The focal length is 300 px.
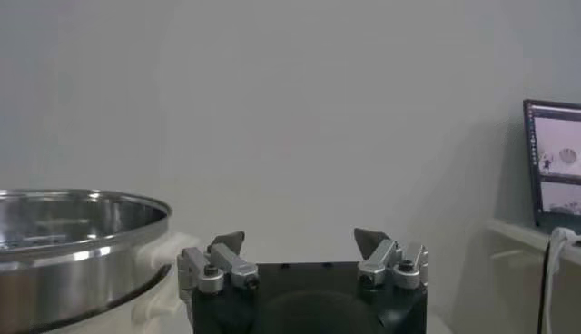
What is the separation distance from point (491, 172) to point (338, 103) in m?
0.326

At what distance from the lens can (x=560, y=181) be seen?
1.664ft

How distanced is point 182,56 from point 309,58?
0.820ft

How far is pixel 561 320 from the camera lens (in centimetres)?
49.4

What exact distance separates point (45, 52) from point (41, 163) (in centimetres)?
23.4

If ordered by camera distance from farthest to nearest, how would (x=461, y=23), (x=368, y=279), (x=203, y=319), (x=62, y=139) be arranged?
(x=62, y=139)
(x=461, y=23)
(x=368, y=279)
(x=203, y=319)

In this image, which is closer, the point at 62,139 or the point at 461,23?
the point at 461,23

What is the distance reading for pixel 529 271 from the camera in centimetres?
50.4

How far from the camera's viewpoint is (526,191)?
0.575 m

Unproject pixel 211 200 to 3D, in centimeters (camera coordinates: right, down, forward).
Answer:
(-16.5, 5.7, 61.4)

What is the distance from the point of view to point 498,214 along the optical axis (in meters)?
0.581

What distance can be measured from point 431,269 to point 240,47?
0.580 metres

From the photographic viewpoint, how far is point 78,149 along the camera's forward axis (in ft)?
2.062

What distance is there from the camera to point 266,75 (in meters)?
0.581

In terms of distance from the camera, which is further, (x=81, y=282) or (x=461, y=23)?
(x=461, y=23)

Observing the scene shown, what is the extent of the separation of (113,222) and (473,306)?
2.270 ft

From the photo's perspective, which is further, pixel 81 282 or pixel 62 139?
pixel 62 139

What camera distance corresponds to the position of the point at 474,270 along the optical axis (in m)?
0.592

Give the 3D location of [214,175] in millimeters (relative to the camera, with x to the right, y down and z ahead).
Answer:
(-158, 7, 609)

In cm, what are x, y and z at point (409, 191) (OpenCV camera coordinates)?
(23.0, 3.7, 58.5)

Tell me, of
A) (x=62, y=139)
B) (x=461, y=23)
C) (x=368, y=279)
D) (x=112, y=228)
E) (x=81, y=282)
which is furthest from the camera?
(x=62, y=139)

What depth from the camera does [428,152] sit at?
1.894 feet

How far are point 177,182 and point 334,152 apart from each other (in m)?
0.327
